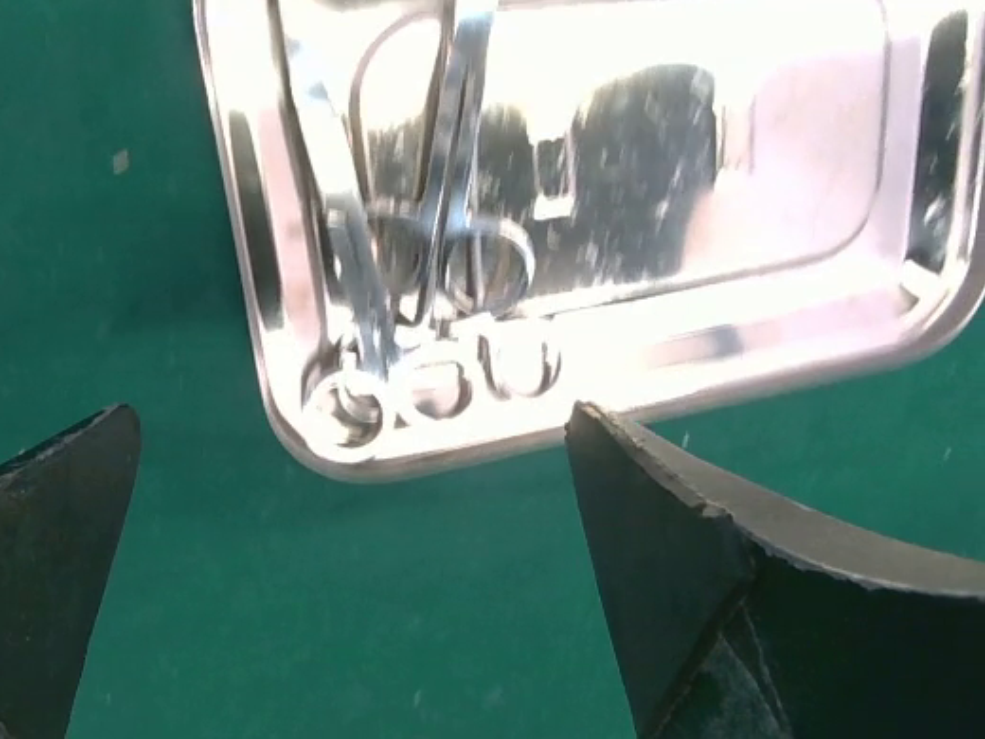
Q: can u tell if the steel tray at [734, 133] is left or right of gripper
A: I'd say right.
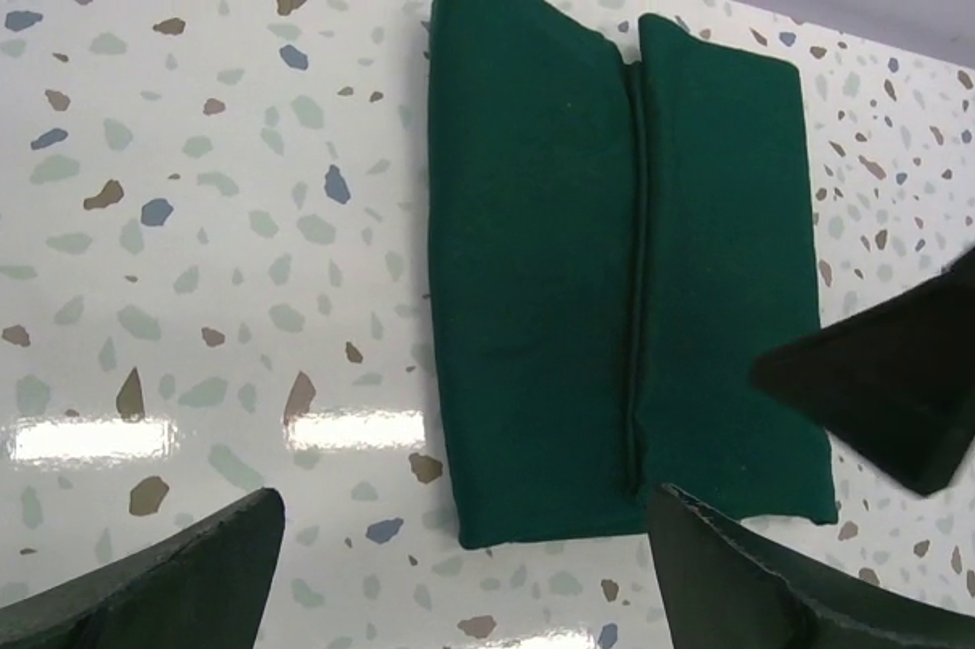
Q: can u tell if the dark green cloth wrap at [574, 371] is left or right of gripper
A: I'd say right.
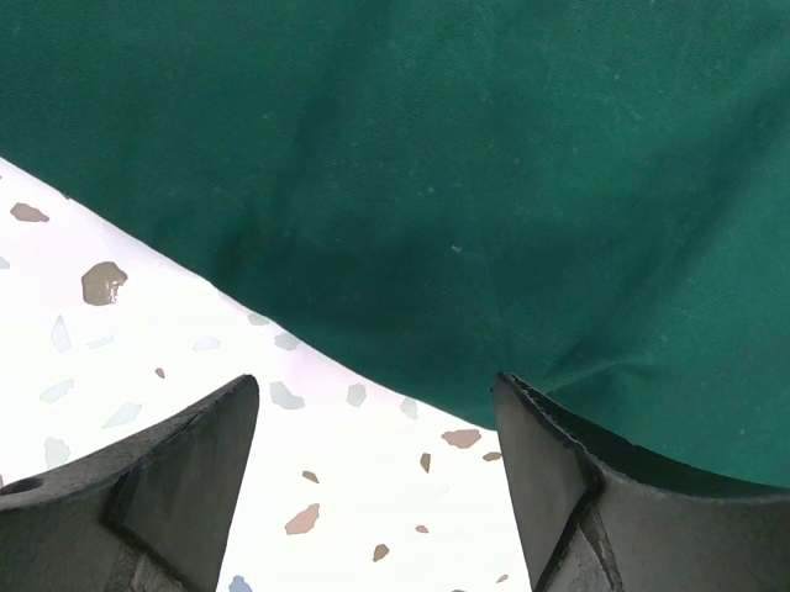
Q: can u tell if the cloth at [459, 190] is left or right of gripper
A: I'd say right.
